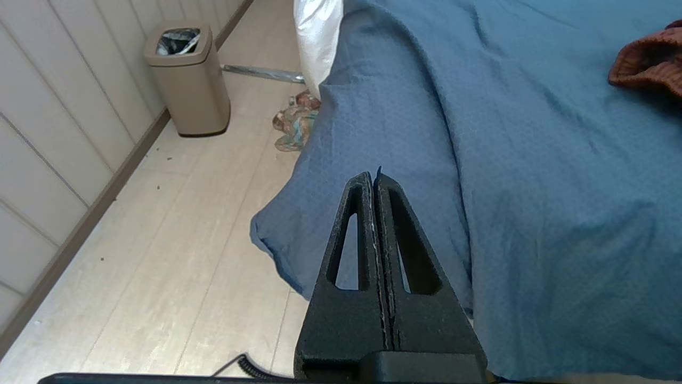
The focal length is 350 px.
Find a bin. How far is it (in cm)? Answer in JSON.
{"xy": [188, 72], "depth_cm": 103.9}
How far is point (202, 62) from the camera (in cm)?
102.4
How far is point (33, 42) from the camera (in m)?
0.764
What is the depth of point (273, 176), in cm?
118.4
